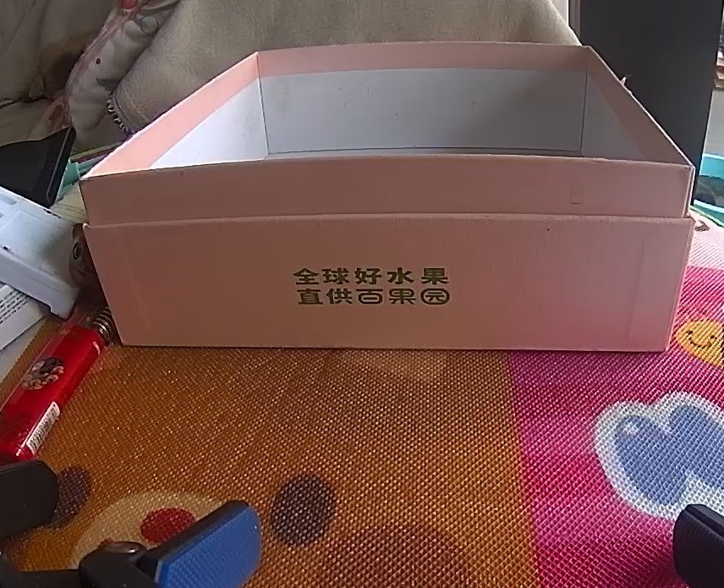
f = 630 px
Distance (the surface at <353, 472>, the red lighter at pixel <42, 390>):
11.3 cm
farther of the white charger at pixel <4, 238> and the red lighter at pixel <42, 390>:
The white charger
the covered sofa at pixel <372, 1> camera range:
41.6 cm
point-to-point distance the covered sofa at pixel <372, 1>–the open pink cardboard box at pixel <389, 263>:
30.0 cm
